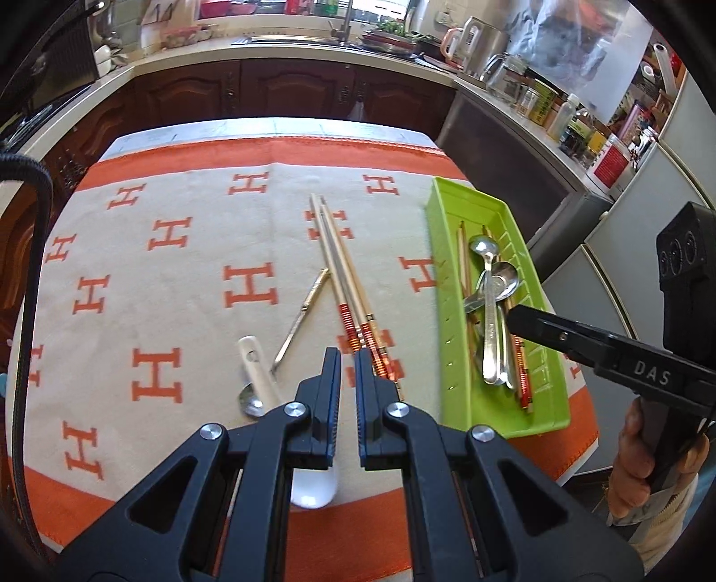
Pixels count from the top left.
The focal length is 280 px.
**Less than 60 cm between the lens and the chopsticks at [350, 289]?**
Yes.

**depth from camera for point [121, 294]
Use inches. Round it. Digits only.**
7

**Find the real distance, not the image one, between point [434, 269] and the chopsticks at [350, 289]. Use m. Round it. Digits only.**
0.10

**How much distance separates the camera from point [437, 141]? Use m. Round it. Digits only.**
0.94

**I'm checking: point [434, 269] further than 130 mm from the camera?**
Yes.

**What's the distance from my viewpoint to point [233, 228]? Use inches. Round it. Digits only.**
10

